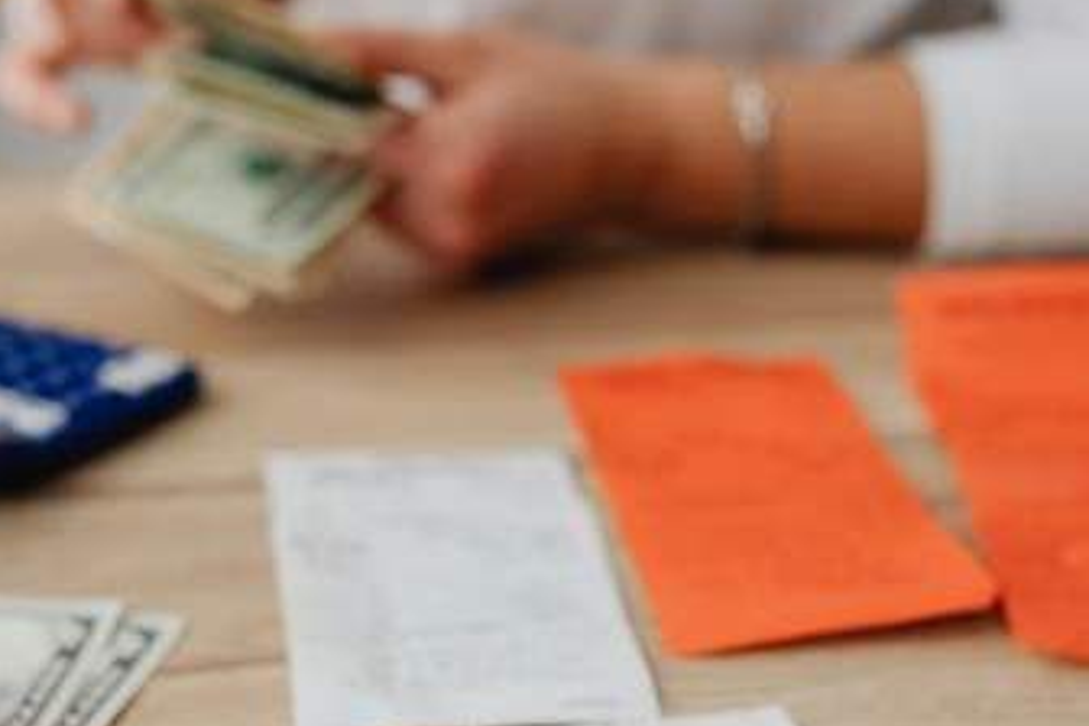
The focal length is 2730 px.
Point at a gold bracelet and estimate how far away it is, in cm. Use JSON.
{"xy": [756, 153], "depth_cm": 89.4}
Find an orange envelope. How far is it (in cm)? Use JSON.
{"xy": [763, 503], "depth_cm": 71.1}
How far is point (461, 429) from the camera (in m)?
0.77
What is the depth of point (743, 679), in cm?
63.8
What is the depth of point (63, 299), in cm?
87.9
